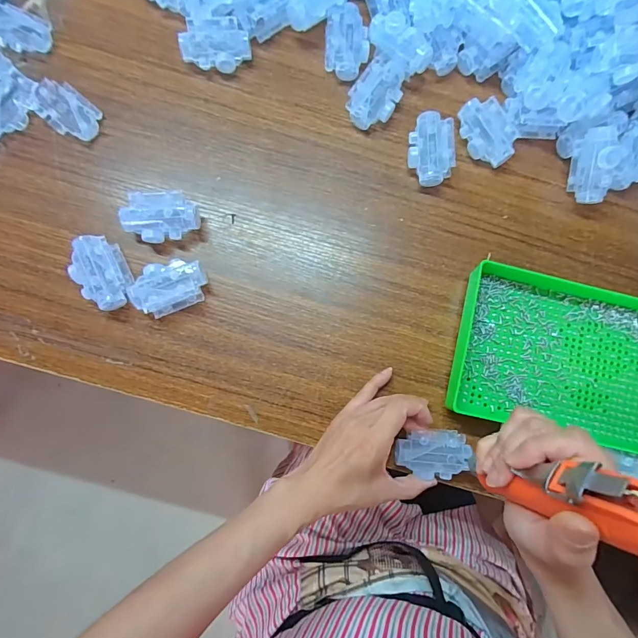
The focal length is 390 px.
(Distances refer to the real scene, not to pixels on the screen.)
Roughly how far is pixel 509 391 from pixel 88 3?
0.591m

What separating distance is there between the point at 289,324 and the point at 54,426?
932 millimetres

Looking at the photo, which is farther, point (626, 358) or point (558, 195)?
point (558, 195)

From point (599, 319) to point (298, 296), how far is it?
0.307 m

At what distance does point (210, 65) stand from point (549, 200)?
1.263 ft

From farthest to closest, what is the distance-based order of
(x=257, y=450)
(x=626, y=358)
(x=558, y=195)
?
(x=257, y=450)
(x=558, y=195)
(x=626, y=358)

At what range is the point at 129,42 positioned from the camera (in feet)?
1.459

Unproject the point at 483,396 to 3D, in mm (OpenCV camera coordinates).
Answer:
(162, 76, 369)

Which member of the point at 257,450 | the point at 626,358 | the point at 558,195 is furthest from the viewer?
the point at 257,450

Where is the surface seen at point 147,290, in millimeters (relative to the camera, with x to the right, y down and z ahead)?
(-157, -25, 376)

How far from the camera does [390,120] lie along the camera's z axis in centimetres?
43.2

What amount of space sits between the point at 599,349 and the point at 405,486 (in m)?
0.240

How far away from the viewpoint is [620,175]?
396 mm

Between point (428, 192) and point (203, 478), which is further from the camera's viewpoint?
point (203, 478)

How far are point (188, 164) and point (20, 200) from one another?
16.5 centimetres

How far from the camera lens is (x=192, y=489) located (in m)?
0.995

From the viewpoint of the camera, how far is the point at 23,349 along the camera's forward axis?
0.390 m

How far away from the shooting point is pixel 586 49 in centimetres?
39.1

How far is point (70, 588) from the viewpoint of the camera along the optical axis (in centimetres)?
108.6

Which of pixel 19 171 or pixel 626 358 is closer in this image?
pixel 626 358

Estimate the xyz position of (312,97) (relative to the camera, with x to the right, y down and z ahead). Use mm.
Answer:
(-5, -237, 436)

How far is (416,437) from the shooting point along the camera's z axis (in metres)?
0.349

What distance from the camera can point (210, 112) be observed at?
434 millimetres
